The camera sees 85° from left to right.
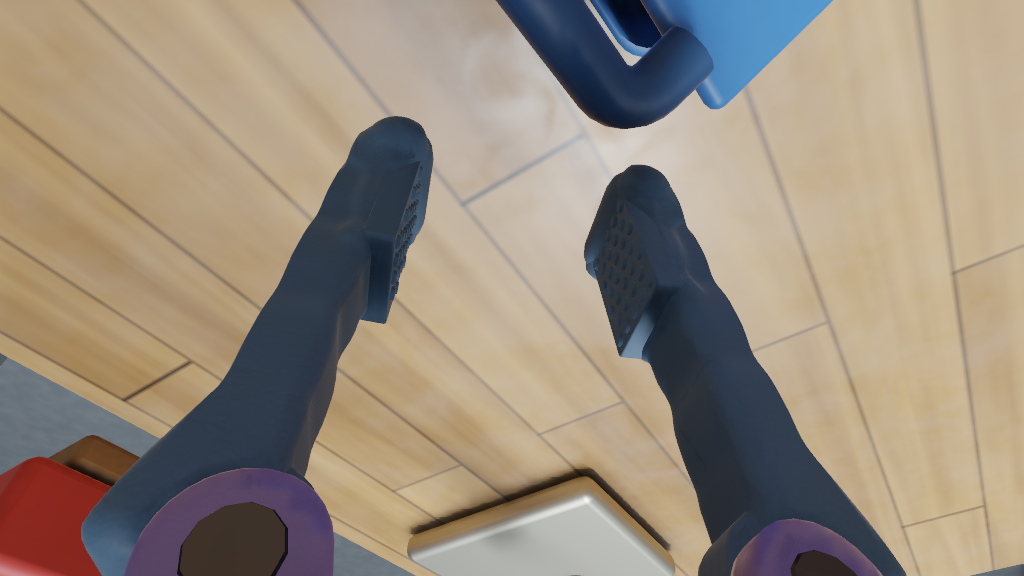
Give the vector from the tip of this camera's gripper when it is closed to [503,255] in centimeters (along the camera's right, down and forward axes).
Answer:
(-0.4, 0.6, 12.7)

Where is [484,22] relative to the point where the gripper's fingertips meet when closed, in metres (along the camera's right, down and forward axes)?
(-0.010, -0.071, 0.060)

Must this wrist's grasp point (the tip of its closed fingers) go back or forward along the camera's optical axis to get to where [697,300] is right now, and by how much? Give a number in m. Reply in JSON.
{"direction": "back", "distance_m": 0.031}

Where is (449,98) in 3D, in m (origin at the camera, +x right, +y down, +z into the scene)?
(-0.024, -0.072, 0.212)

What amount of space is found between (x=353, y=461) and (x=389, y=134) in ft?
1.001

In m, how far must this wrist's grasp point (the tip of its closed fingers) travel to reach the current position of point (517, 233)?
0.119

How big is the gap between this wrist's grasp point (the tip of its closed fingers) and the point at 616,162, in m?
0.111

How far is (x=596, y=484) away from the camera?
38.2cm

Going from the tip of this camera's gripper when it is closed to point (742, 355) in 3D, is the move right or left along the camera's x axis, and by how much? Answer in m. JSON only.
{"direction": "right", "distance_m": 0.039}

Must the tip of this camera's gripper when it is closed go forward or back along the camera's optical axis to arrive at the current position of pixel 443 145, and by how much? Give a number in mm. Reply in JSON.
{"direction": "forward", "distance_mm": 90}

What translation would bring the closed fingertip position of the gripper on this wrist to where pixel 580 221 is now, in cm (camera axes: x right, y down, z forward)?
(3.0, -0.9, 11.6)

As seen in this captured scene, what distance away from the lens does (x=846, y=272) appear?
0.901 feet

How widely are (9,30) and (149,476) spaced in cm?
21.8

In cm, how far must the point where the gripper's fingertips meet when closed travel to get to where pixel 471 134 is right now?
9.7

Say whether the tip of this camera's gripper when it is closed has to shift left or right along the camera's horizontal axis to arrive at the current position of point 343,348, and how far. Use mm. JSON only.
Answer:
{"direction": "left", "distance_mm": 29}

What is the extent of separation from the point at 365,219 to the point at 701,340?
63 millimetres

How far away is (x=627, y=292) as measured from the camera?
11.6 centimetres

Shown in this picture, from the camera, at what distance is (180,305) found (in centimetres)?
27.5

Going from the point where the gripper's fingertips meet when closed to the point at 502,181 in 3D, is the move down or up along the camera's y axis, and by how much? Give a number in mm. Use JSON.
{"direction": "up", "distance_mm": 24}

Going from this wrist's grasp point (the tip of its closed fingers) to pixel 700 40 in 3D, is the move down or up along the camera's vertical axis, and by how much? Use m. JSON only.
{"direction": "up", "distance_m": 0.030}
